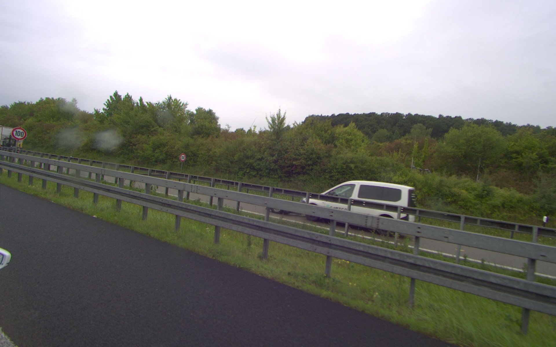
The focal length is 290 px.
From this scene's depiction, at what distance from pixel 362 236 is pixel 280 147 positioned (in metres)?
17.9

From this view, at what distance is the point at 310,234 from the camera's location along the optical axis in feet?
26.9

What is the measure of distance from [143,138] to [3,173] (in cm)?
2329

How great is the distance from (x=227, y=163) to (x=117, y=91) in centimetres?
3455

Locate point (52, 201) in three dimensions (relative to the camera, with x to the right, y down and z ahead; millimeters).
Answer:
(-7101, 611, 8946)

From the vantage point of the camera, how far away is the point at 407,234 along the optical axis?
4.15 m

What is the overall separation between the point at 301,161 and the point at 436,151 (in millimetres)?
33384

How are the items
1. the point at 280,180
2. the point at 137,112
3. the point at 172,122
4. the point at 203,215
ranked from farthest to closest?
the point at 137,112
the point at 172,122
the point at 280,180
the point at 203,215

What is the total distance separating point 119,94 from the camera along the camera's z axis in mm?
51012

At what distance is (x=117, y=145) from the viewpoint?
39.8 m

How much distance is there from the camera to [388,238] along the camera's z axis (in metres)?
7.21

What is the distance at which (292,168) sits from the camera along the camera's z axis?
85.2ft

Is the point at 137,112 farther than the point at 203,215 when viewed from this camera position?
Yes

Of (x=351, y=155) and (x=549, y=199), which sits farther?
(x=351, y=155)

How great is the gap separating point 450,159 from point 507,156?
792cm

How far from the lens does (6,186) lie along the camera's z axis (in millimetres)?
10507

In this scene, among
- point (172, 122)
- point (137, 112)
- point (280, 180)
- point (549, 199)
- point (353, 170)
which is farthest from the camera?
point (137, 112)

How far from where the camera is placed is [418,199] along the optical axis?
9391mm

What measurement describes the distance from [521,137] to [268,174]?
4161 centimetres

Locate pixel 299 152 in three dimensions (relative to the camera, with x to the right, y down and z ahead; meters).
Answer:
(1.72, -2.39, 24.38)

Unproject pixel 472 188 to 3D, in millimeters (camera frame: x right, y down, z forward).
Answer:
(12343, 462, 18291)

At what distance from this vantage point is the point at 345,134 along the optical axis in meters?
26.5

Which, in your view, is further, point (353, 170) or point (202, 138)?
point (202, 138)
